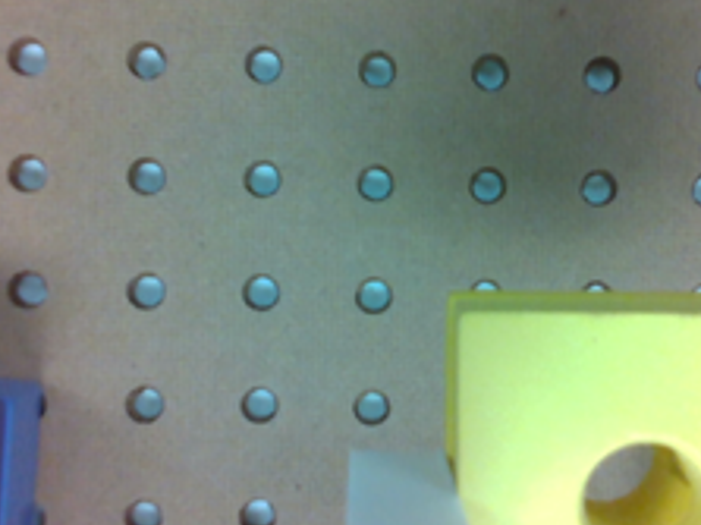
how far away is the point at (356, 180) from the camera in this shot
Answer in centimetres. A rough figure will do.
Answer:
I'd say 21 centimetres.
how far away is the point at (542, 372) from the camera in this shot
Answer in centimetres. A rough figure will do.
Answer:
I'd say 12 centimetres.
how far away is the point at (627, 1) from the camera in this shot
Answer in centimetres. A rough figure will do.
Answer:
I'd say 21 centimetres.
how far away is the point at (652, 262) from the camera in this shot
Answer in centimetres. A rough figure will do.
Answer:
I'd say 21 centimetres.
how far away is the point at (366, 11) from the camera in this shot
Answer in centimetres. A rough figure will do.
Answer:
I'd say 21 centimetres.
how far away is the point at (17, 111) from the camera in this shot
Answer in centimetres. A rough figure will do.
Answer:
I'd say 21 centimetres.
